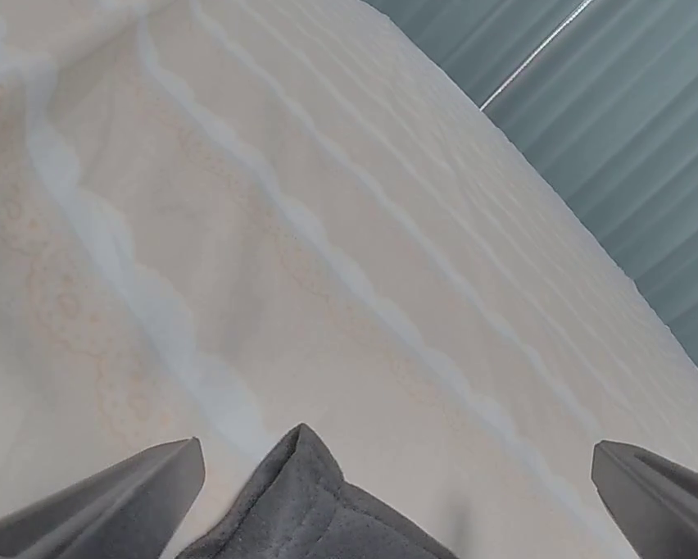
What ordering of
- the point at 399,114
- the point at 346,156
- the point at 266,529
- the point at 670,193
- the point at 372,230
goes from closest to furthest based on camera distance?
the point at 266,529
the point at 372,230
the point at 346,156
the point at 399,114
the point at 670,193

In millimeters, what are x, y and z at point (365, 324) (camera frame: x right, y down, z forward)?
(6, 17, 158)

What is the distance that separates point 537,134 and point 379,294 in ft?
4.148

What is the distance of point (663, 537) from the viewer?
60 mm

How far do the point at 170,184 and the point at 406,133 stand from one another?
0.880ft

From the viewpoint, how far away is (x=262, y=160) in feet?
0.597

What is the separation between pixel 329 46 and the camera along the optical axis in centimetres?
38.6

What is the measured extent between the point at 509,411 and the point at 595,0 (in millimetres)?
1379

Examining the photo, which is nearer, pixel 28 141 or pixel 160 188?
pixel 28 141

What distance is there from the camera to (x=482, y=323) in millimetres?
222

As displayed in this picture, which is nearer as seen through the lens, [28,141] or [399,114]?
[28,141]

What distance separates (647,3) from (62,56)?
1.470 metres

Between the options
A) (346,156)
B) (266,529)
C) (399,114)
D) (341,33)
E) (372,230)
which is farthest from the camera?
(341,33)

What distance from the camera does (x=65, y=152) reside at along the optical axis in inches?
4.43

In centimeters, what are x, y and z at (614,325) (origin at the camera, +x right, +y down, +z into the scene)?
(31.4, 6.0, 45.0)

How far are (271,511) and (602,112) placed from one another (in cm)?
139.7

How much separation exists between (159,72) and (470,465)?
0.205 metres

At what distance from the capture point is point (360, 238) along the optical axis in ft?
0.640

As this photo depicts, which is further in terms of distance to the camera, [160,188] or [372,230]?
[372,230]

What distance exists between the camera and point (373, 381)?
0.468 ft

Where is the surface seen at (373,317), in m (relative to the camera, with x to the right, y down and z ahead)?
(0.009, 0.015, 0.164)

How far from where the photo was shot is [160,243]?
0.119 m

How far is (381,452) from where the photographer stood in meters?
0.124
